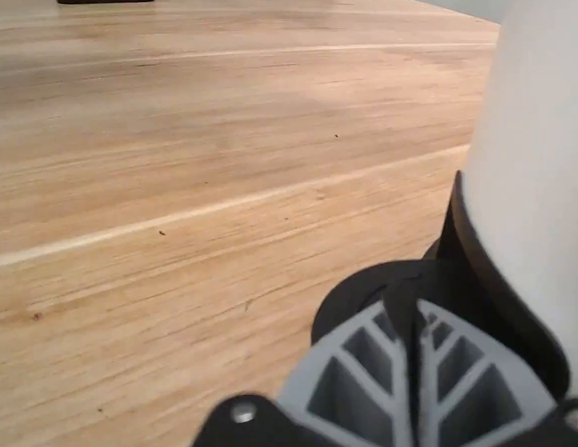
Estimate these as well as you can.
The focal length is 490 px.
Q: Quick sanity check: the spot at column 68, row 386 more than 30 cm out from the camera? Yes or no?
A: no
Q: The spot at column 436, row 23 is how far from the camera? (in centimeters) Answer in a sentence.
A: That's 59.8 cm.
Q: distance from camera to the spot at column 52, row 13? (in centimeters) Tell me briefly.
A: 45.6 cm or so.
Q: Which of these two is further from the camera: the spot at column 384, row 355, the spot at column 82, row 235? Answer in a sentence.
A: I'd go with the spot at column 82, row 235.
